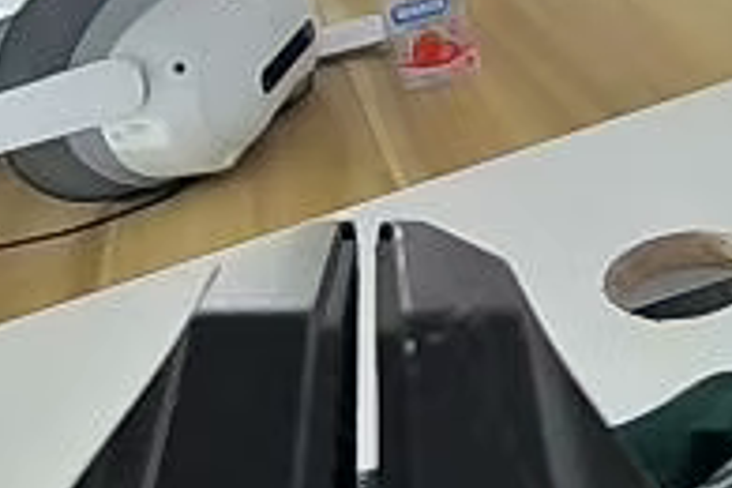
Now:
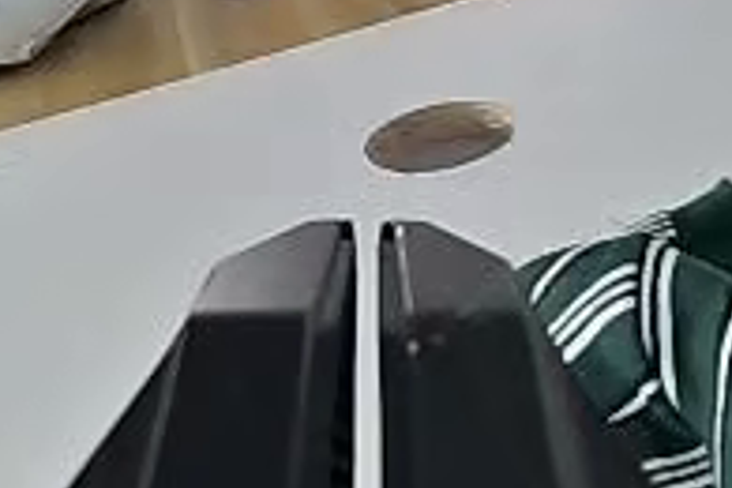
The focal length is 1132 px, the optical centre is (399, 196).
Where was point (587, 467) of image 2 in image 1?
on the gripper
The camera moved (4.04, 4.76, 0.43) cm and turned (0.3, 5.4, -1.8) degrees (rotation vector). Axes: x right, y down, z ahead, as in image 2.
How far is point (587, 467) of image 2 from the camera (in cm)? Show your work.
In image 1: it moves with the camera, so can't triangulate
Estimated depth ≈ 6.6 cm
